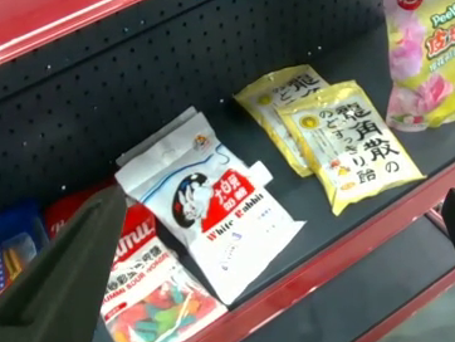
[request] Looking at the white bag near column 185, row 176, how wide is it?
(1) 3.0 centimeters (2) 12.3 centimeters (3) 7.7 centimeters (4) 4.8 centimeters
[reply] 2
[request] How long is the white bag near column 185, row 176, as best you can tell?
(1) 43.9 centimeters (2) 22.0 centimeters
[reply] 2
